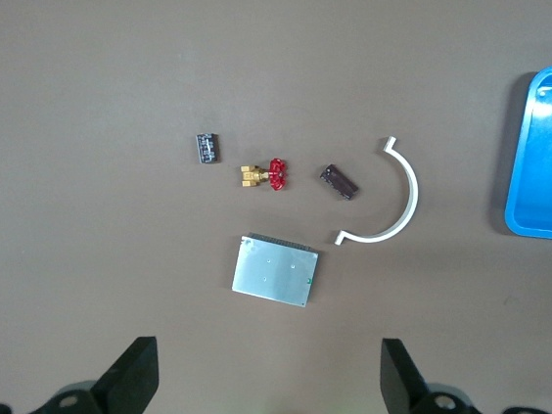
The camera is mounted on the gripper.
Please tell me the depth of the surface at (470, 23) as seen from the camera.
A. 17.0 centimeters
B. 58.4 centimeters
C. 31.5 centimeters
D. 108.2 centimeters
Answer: B. 58.4 centimeters
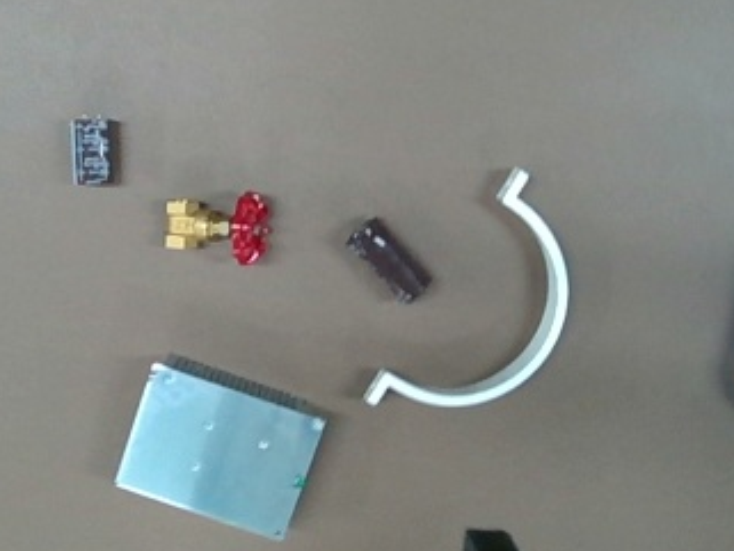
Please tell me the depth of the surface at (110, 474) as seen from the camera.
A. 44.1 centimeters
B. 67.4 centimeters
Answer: B. 67.4 centimeters
